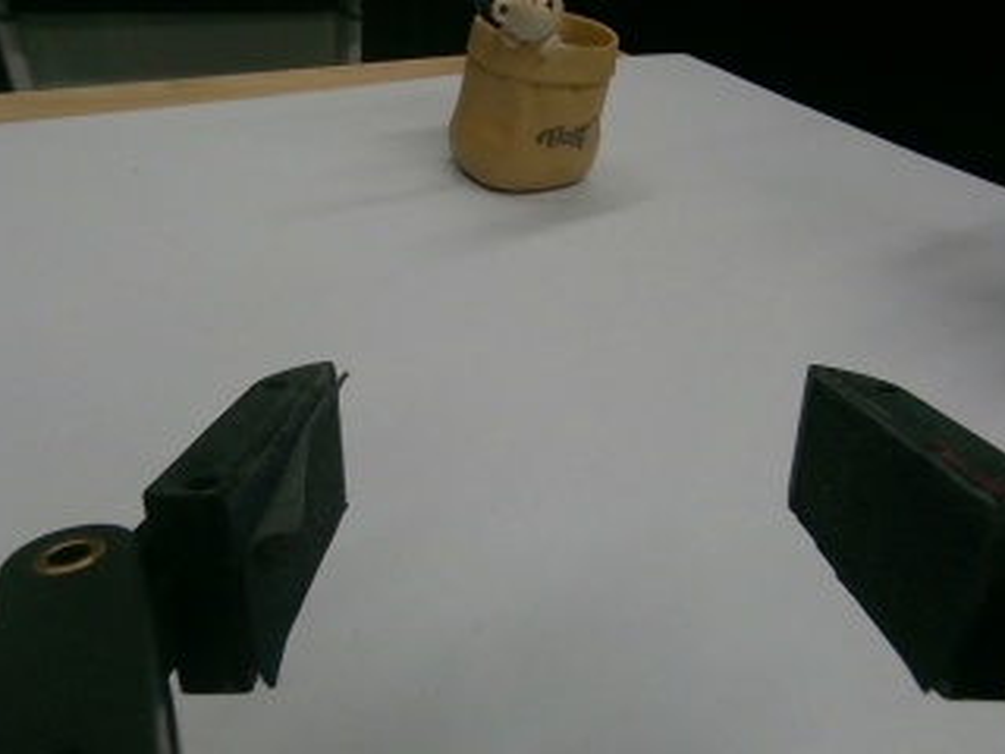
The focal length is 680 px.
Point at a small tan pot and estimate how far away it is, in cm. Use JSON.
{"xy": [522, 133], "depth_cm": 35.5}
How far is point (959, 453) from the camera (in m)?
0.074
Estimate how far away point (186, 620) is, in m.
0.070
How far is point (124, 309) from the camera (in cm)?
25.8
